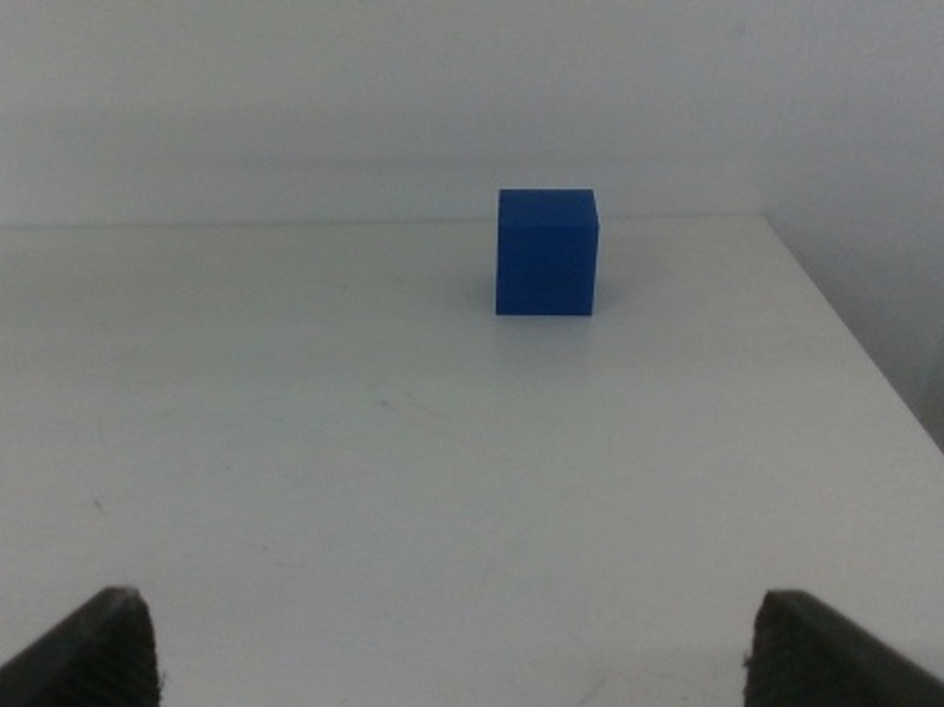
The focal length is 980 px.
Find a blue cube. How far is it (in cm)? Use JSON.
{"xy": [549, 225], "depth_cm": 48.8}
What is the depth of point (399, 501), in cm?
38.4
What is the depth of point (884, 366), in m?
0.687
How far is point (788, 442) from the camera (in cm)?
40.9
